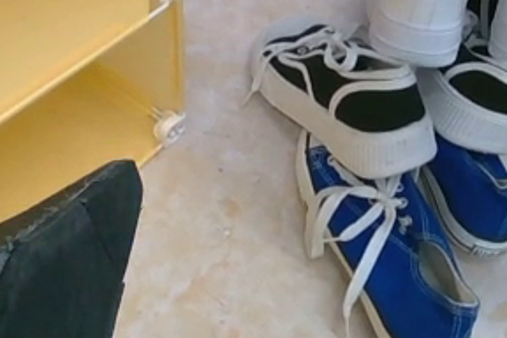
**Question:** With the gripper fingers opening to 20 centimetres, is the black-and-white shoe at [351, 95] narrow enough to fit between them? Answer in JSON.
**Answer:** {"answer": true}

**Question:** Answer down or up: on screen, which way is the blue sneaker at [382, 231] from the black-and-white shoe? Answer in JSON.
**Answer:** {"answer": "down"}

